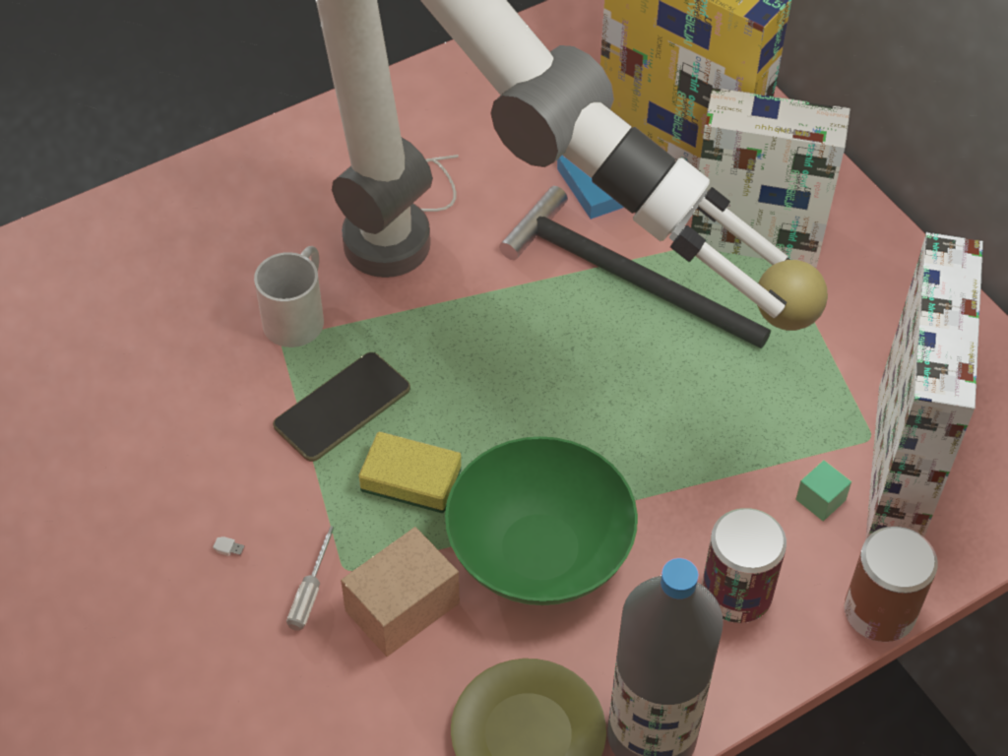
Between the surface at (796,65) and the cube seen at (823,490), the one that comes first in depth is the cube seen at (823,490).
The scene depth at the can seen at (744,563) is 165 cm.
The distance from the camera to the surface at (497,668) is 169 cm.
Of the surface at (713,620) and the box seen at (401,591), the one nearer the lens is the surface at (713,620).
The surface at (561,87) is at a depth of 156 cm.
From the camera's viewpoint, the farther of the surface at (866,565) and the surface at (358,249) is the surface at (358,249).
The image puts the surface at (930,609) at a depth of 175 cm.
